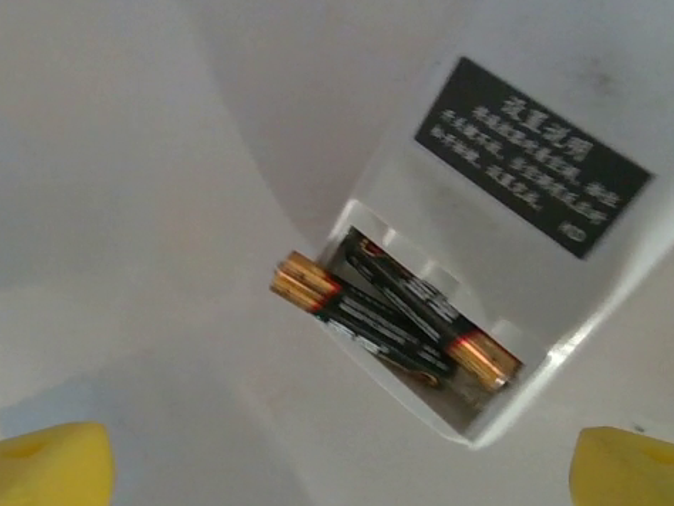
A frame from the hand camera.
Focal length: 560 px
[request] To make the remote control at (622,40)'s bounding box enclose the batteries at (394,317) as well, do you extend it on the left or right side?
a: right
b: left
[reply] b
[request] Sorting detections by x ascending, would the remote control at (622,40) come after or before an object sitting exactly at the image centre?
a: before
b: after
[reply] b
